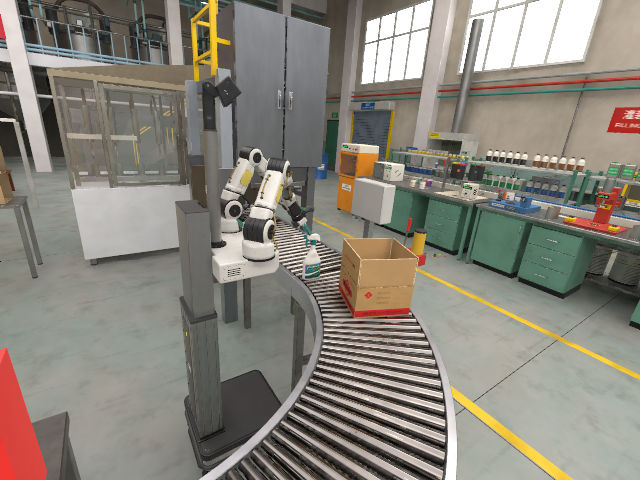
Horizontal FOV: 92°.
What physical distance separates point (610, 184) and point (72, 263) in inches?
233.87

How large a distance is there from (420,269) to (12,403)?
4.202 meters

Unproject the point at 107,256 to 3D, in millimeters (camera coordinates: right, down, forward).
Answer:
(-2478, 192, 3633)

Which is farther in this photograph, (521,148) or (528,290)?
(521,148)

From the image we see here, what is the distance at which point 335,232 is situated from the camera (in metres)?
5.396

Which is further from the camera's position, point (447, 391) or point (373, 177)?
point (373, 177)

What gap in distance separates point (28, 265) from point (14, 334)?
1.487m

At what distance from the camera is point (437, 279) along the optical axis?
387.9cm

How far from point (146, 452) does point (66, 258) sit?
313.5 cm

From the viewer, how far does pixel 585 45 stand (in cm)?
618.9

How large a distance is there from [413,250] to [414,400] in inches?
50.82

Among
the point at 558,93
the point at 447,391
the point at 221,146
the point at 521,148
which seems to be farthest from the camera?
the point at 521,148

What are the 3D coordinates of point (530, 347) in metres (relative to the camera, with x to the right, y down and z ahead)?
(1.829, 0.934, 2.707)

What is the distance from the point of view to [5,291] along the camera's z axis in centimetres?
299.3

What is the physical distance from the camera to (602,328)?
306.9cm

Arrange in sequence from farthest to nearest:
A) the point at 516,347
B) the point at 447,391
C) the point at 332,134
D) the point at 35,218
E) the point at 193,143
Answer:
the point at 332,134
the point at 35,218
the point at 193,143
the point at 516,347
the point at 447,391

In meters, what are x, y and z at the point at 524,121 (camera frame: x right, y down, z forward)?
(4.763, -2.760, 7.256)

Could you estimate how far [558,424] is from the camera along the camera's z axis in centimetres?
197.8

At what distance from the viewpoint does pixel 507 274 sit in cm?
407.7

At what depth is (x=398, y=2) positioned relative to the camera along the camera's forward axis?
9672 millimetres

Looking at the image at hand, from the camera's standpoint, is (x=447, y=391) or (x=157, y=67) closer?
(x=447, y=391)

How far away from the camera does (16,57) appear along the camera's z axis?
7896mm

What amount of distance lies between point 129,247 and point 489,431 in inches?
155.07
